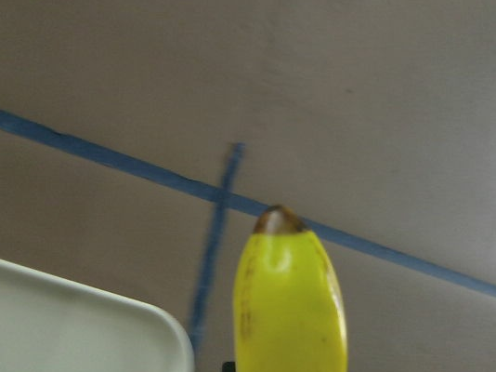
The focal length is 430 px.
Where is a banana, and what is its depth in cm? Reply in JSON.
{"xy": [291, 334], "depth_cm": 13.3}
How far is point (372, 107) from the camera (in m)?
0.315
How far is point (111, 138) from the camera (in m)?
0.241
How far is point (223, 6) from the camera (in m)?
0.277
